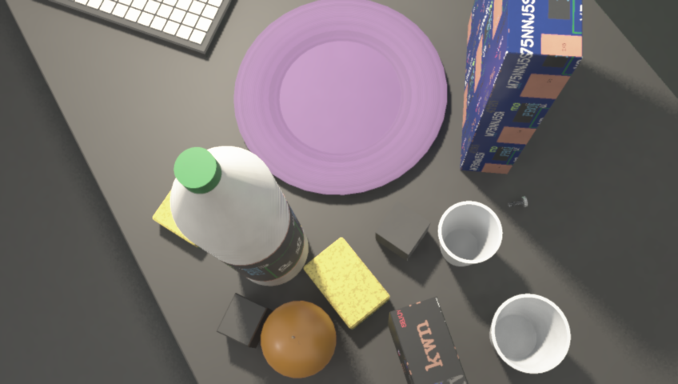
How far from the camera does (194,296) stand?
2.372ft

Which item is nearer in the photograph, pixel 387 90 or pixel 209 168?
pixel 209 168

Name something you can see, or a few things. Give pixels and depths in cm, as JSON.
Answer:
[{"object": "cup", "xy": [468, 234], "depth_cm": 71.7}, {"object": "plate", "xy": [340, 96], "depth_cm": 77.5}, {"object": "box", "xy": [514, 74], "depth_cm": 49.6}]

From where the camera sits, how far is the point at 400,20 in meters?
0.785

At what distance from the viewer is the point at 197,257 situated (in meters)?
0.735

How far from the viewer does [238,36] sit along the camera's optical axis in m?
0.812

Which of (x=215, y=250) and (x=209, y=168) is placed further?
(x=215, y=250)

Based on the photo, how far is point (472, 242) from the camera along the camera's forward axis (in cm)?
71.4

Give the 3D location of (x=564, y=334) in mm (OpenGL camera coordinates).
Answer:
(223, -141, -614)

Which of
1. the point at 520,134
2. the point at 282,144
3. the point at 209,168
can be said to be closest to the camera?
the point at 209,168

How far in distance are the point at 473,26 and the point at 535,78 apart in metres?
0.246

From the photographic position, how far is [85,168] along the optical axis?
1.492 metres

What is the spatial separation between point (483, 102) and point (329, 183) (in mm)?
227

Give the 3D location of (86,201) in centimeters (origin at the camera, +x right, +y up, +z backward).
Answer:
(-59.7, -2.2, -147.0)

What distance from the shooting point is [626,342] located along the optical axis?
26.67 inches

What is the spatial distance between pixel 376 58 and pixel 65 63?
1.346ft

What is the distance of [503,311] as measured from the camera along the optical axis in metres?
0.648

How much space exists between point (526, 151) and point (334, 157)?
230 millimetres
